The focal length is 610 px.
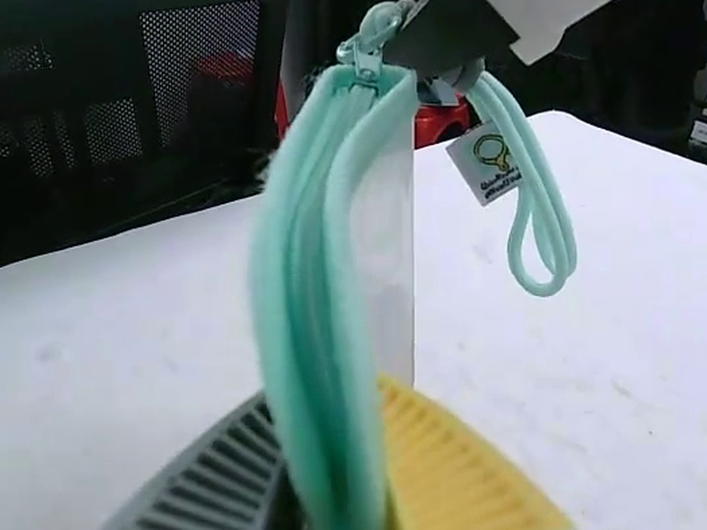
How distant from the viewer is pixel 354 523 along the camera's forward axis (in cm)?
9.8

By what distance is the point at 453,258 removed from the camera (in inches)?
17.58

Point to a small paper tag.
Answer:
(482,167)

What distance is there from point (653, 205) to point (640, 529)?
12.22 inches

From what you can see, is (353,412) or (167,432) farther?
(167,432)

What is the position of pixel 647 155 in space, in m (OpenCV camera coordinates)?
(0.284, -0.106, 0.579)

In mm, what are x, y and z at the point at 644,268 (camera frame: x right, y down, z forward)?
(209, 2, 432)

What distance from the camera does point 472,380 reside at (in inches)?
13.75

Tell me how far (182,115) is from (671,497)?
513mm

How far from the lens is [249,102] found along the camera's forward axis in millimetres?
644

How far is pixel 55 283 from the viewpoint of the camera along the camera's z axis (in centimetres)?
42.5

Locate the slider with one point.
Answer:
(372, 46)

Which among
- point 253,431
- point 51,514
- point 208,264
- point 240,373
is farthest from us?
point 208,264

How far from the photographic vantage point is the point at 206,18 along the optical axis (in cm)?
56.0

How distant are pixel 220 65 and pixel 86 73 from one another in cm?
12.5

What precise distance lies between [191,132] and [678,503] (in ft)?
1.701

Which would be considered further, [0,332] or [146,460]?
[0,332]

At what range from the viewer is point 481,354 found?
0.365m

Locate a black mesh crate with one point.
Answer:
(105,106)

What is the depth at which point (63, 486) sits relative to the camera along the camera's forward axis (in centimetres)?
29.9
